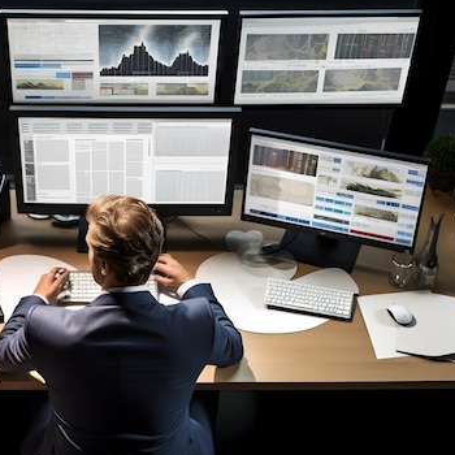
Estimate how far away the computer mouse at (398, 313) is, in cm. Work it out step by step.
Endpoints: (391, 304), (411, 325)
Actual span ≈ 8.9 cm
Span in pixels = √((411 − 391)² + (325 − 304)²) = 29 px
Focal length ≈ 780 px
Distance = focal length × actual span / span in pixels = 780 × 8.9 / 29 = 239.4 cm
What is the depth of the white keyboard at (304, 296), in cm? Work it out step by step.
Endpoints: (264, 291), (354, 306)
Actual span ≈ 28.5 cm
Span in pixels = √((354 − 264)² + (306 − 291)²) = 91 px
Distance = focal length × actual span / span in pixels = 780 × 28.5 / 91 = 244.3 cm
